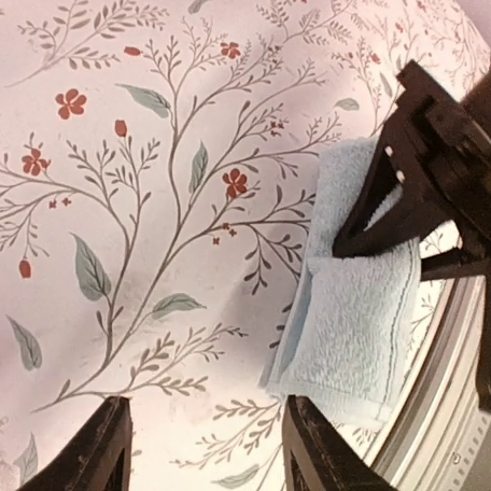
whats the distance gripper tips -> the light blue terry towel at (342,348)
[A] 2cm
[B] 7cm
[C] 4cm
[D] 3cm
B
